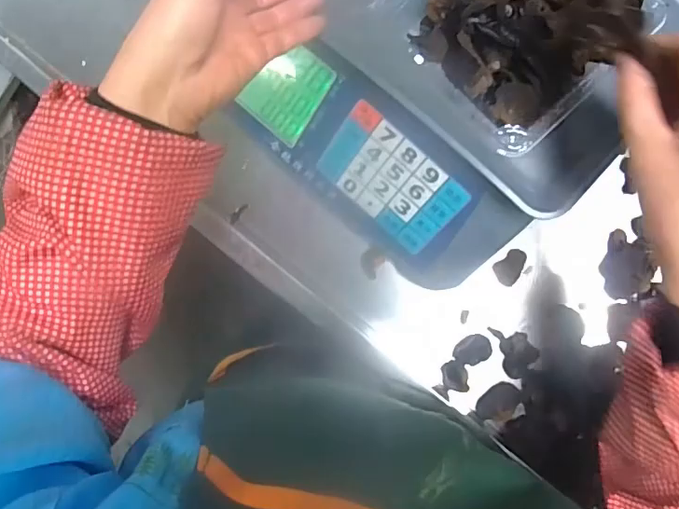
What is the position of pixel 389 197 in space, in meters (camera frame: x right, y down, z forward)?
(0.038, -0.045, 0.448)

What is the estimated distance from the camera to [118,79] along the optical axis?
26.1 cm

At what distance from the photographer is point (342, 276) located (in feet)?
1.71

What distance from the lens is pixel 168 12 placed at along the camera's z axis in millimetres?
260

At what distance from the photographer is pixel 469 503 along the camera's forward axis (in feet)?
0.77

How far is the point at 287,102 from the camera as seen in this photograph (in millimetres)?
454

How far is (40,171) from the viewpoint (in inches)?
9.59

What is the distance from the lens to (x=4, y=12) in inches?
20.87

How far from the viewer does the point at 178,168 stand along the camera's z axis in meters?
0.27

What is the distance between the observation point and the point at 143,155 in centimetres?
25.2
